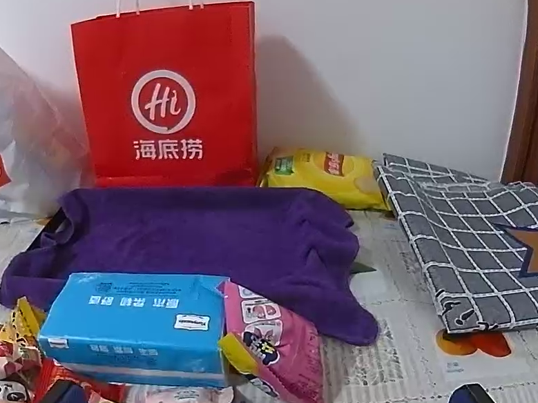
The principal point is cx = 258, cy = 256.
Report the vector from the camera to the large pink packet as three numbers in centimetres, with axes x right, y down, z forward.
0.9, 6.4, 30.4
